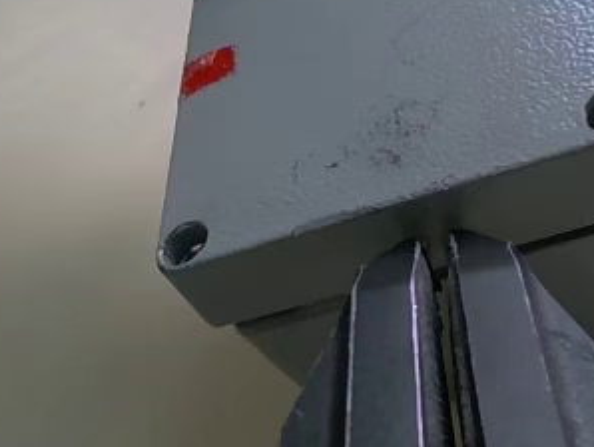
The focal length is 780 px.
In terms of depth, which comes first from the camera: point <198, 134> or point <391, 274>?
Point <391, 274>
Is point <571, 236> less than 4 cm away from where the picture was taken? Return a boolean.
False
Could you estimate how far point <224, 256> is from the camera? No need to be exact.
~11 cm
